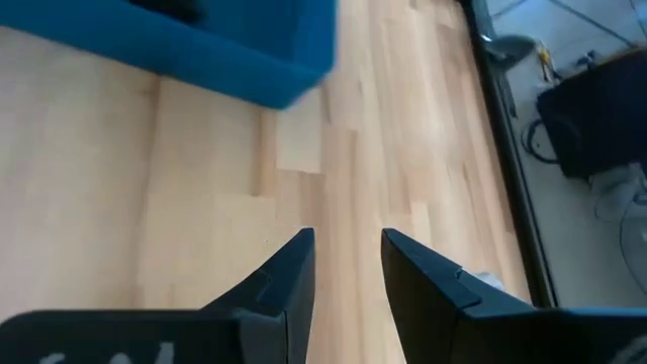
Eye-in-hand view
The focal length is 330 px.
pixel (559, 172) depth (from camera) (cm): 213.2
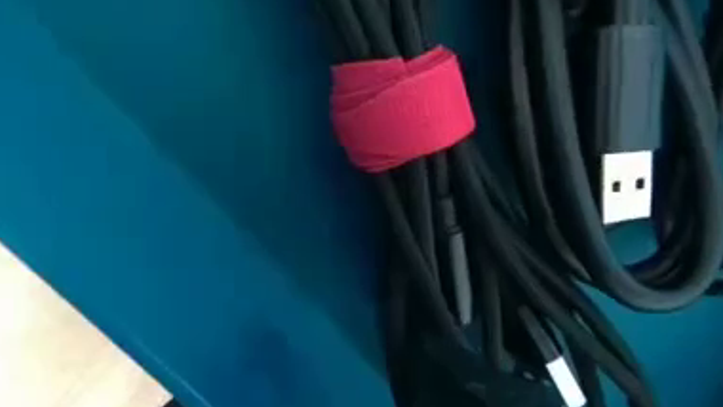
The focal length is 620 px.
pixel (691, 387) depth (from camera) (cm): 14.6
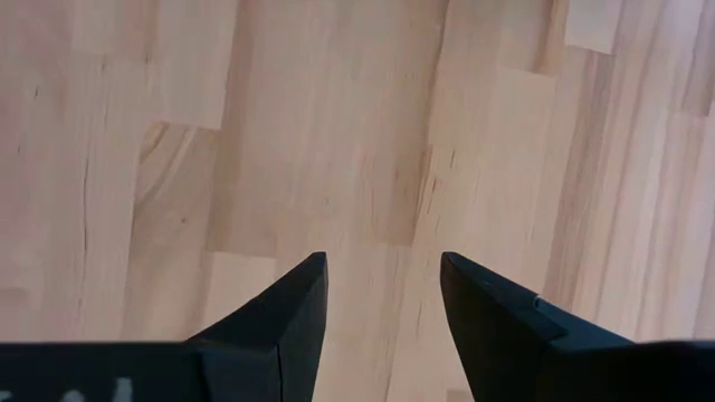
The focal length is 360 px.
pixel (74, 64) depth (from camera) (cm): 21.9
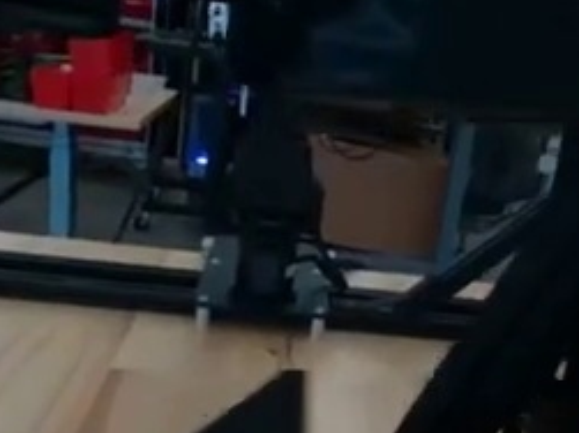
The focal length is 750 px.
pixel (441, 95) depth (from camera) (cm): 11.3
